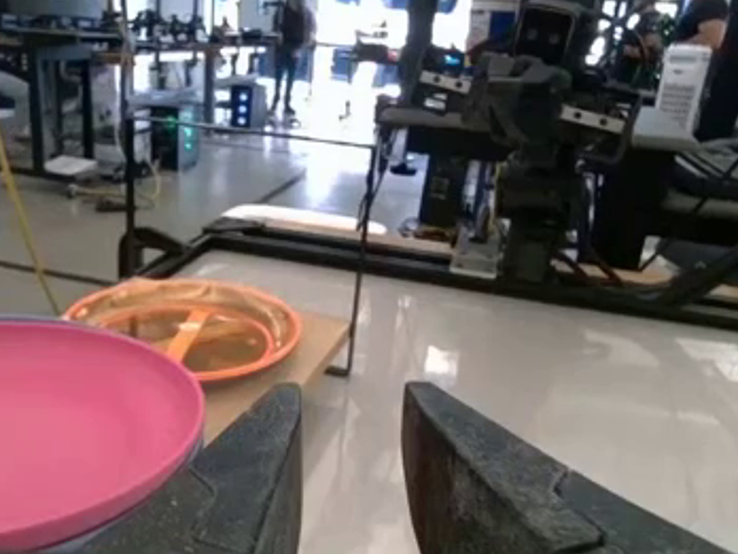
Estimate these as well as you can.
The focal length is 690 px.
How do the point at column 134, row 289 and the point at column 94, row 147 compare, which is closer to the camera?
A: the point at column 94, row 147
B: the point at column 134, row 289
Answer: B
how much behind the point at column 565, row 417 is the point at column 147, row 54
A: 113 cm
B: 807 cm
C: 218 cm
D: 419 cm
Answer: D
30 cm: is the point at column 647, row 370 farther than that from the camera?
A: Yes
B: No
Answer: A
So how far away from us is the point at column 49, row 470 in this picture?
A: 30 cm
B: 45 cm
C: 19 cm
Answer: A
